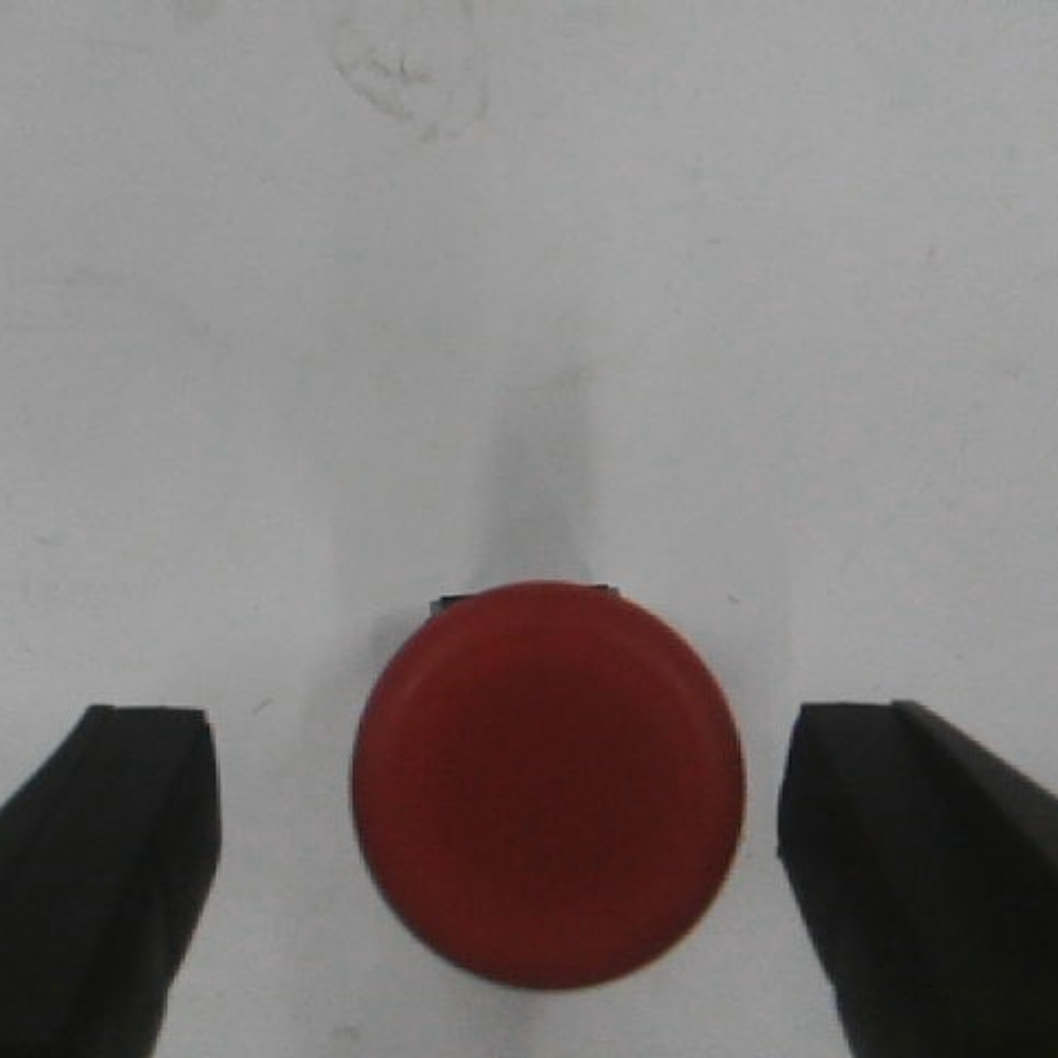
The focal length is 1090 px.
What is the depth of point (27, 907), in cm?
8.2
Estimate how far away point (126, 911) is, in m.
0.09
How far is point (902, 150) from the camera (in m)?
0.20
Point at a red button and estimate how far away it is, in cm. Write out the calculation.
Location: (549, 761)
Edge pixels: (548, 583), (548, 986)
Apparent size = 986 - 583 = 403 px
Actual size ≈ 4.1 cm
Depth = focal length × actual size / apparent size = 1090 × 4.1 / 403 = 11.1 cm
